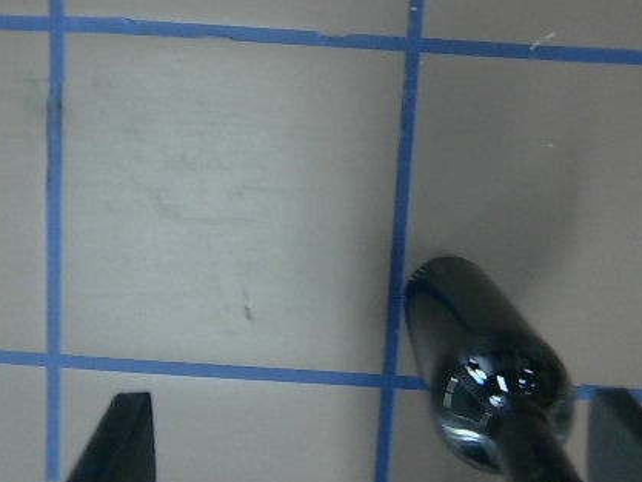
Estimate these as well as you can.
If we only count the gripper's forward direction, how far is the bottle at (491, 388) from the fingertips? Answer in mm.
169mm
Lateral shift needed to align the end effector with the bottle at (491, 388)? Answer in mm.
right by 73mm
